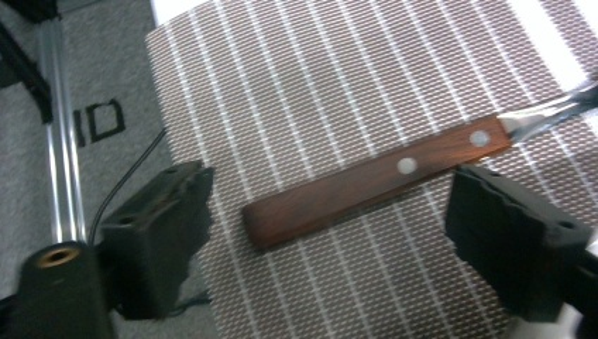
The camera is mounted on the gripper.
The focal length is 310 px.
what is distance of the surface at 337,153 to the camera
a) 0.120 m
b) 0.241 m
a

what is distance of the surface at 515,278 to the camera
a) 0.131 m
b) 0.067 m
b

what is distance of the surface at 267,64 to the camera
a) 0.194 m
b) 0.131 m
b

what is distance of the surface at 130,191 to the camera
a) 0.419 m
b) 0.218 m
c) 0.114 m
d) 0.804 m
d

what is distance of the surface at 167,151 to the camera
a) 1.556 m
b) 2.986 m
c) 0.811 m
c

